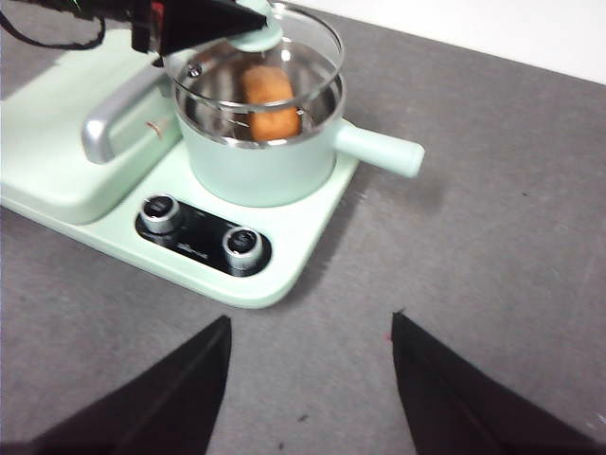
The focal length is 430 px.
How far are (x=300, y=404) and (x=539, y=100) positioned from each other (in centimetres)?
55.0

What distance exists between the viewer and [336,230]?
471 mm

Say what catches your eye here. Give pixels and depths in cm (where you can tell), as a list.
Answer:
- steamer (259, 156): 35.7 cm
- orange-brown potato (270, 99): 38.3 cm
- lid (283, 46)

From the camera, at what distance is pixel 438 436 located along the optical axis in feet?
0.291

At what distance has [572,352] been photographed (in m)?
0.402

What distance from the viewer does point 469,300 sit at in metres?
0.428

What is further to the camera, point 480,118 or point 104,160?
point 480,118

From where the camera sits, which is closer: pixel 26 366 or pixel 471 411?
pixel 471 411

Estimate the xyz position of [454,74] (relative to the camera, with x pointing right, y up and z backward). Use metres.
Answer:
(0.221, 0.233, -0.657)

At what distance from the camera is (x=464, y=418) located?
0.250ft

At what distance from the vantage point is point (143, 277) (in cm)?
42.4

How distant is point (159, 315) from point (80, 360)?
7.3 centimetres

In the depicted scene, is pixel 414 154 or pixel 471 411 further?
pixel 414 154

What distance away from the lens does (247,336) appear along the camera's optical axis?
39.3 centimetres

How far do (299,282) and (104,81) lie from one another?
0.300 m

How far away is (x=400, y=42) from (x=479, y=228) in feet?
1.244

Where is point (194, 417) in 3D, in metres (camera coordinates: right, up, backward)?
(-0.025, -0.042, -0.093)

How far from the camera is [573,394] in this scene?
378 mm
